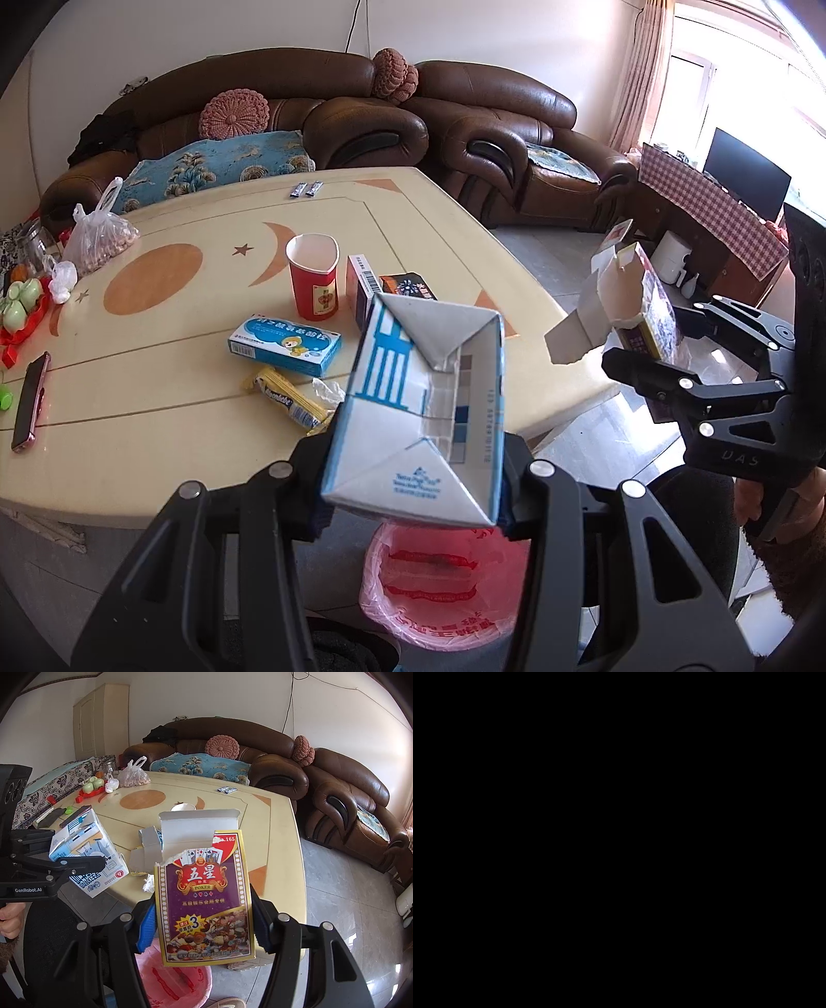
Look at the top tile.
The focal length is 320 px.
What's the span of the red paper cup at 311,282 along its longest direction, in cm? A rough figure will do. 11 cm
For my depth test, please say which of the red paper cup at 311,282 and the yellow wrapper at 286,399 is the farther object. the red paper cup
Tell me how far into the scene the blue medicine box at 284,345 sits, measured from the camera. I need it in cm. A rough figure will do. 30 cm
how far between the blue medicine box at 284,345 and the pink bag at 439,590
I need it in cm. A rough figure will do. 59 cm
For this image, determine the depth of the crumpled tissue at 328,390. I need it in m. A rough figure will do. 0.29 m
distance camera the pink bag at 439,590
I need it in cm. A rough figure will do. 50 cm
